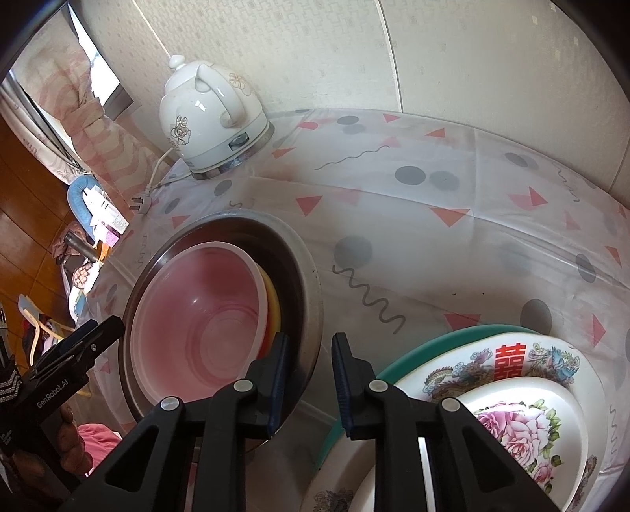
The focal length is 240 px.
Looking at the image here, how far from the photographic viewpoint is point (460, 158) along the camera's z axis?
201 millimetres

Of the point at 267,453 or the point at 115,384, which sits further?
the point at 115,384

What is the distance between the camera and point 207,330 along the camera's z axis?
6.90 inches

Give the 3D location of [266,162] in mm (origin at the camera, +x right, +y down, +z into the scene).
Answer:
(-55, -145, 285)

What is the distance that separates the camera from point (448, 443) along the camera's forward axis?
0.155 feet

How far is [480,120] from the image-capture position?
0.713 ft

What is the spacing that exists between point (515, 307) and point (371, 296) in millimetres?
110

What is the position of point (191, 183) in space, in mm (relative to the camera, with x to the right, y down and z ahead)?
(-189, -146, 333)

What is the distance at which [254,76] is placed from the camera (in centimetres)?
29.7

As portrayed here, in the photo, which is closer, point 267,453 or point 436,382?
point 436,382

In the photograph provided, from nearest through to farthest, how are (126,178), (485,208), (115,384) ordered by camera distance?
1. (485,208)
2. (115,384)
3. (126,178)

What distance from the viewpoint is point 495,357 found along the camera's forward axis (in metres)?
0.092

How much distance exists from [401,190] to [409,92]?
18.3 cm

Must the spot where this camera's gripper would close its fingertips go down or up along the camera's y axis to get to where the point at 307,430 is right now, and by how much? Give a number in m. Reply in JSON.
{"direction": "down", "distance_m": 0.064}

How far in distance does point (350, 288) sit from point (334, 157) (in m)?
0.162

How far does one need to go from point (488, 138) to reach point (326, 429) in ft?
1.157

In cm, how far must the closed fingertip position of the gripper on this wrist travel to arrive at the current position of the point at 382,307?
5.9

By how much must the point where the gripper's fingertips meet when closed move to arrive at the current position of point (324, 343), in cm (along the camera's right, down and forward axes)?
(0.9, 1.0, 3.1)

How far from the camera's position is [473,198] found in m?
0.175

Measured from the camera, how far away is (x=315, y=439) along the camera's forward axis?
0.427ft

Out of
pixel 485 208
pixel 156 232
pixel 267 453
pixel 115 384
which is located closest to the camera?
pixel 267 453

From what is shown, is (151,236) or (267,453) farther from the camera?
(151,236)

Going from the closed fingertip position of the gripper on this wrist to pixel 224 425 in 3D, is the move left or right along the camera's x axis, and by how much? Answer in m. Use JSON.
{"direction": "left", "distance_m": 0.026}

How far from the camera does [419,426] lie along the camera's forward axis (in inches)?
2.44

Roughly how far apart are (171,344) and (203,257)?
0.071m

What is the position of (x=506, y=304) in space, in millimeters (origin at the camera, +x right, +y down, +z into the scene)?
(138, 20, 128)

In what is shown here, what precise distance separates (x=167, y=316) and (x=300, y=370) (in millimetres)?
121
